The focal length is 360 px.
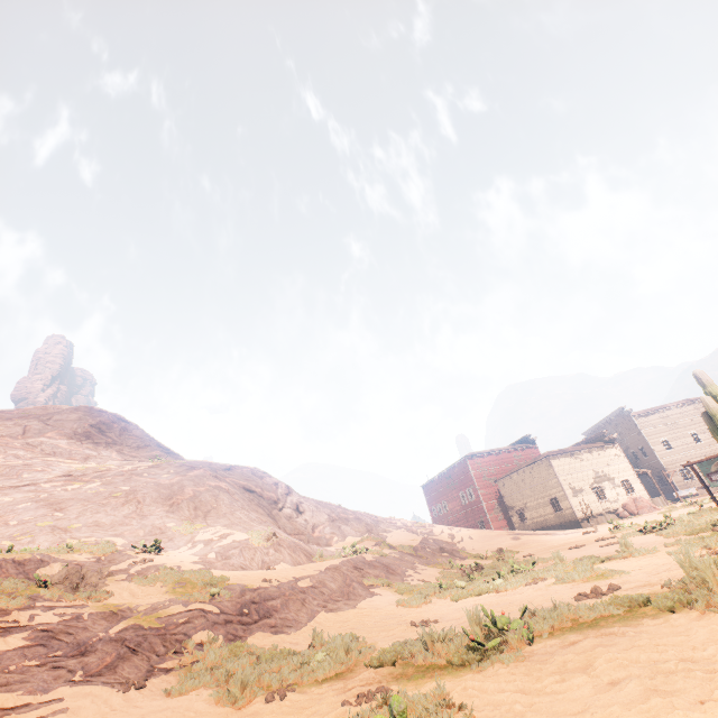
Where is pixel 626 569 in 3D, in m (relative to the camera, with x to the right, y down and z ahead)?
(5.89, 4.63, 7.90)

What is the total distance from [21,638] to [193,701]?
12.3 feet

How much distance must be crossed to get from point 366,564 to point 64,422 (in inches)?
1224

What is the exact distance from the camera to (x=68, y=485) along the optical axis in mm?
18141

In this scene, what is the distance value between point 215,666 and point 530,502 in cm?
4217

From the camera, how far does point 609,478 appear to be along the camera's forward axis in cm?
3816

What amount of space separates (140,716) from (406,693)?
394 centimetres

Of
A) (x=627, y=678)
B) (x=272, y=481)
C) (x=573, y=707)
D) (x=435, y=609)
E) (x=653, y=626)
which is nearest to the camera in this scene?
(x=573, y=707)

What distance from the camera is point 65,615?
7355mm

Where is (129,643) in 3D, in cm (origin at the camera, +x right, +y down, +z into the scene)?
(-435, 539, 680)

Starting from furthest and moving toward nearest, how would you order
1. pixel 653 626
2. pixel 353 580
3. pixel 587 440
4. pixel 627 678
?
pixel 587 440 > pixel 353 580 > pixel 653 626 > pixel 627 678

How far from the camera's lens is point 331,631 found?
8.16 m

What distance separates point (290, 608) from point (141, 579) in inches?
163

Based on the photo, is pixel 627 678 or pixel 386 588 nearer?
pixel 627 678

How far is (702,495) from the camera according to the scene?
41969mm

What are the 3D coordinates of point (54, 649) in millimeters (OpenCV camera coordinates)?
(-5352, 5096, 6309)

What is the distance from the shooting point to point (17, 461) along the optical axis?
21.1 m

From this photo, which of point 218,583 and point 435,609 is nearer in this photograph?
point 435,609

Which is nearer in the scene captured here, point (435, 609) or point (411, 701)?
point (411, 701)

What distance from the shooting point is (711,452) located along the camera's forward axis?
153 feet

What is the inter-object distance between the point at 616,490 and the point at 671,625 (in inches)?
1669

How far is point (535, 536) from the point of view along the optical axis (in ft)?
90.3

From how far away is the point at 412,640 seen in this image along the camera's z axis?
19.6 ft
